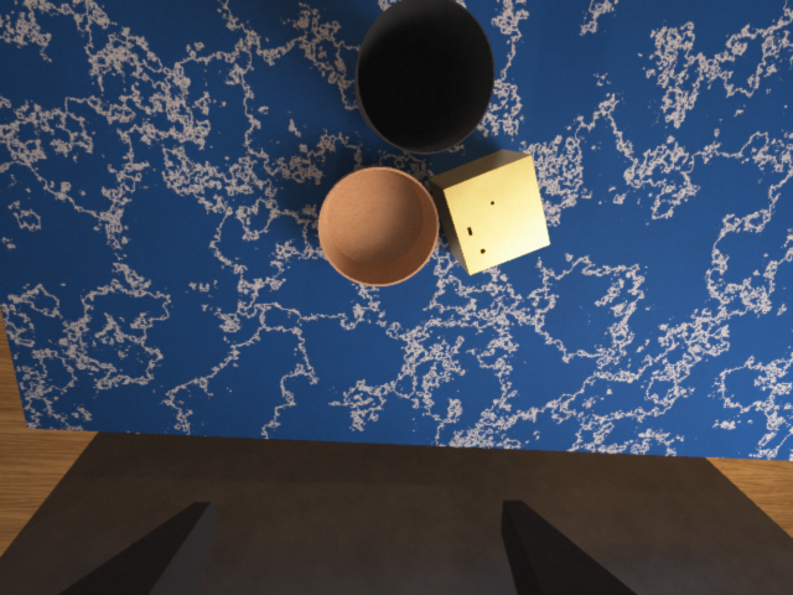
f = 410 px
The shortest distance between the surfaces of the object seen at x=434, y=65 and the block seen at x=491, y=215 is 1.8 inches.
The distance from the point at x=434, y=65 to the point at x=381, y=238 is 7.2 inches.
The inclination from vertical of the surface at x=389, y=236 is 90 degrees.
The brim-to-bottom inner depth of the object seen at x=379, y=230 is 1.9 inches.
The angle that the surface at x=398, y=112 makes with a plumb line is 90 degrees.
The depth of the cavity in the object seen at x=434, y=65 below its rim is 6.2 inches.
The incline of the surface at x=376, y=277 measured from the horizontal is 86 degrees.
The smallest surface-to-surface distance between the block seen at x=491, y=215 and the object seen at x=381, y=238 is 0.3 inches.
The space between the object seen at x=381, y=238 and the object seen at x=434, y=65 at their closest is 0.9 inches.
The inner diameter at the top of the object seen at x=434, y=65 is 3.6 inches.
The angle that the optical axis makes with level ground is 66 degrees.
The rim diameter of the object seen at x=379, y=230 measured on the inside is 4.7 inches.
